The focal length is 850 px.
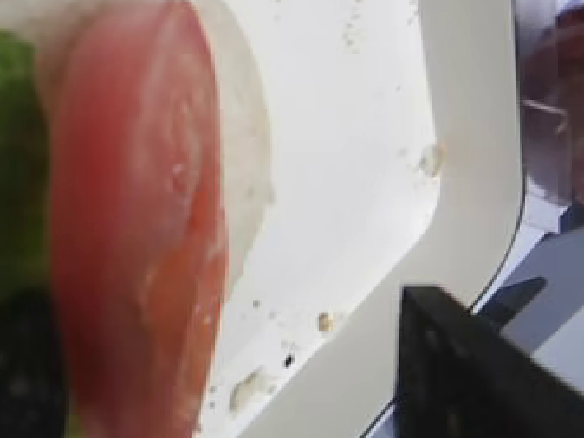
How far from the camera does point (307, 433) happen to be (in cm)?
24.9

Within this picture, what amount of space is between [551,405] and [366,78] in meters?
0.151

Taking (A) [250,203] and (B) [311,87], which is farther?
(B) [311,87]

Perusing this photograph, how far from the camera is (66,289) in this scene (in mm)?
118

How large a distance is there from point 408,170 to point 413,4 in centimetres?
5.4

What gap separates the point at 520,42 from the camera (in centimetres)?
23.3

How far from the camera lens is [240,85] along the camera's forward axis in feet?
0.572

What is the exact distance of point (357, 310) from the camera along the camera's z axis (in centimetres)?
27.0

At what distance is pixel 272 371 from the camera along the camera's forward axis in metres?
0.249

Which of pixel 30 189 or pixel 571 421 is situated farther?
pixel 30 189

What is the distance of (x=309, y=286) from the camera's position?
0.246 meters

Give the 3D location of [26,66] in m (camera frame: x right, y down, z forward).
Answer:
(-0.040, -0.023, 0.125)

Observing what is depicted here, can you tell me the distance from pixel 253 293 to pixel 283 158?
3.8cm

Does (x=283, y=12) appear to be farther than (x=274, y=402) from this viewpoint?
No

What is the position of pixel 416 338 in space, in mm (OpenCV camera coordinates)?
(16, 15, 112)

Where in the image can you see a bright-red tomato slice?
(141, 279)

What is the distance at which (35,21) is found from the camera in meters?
0.132

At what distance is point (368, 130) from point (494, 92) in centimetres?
3.8
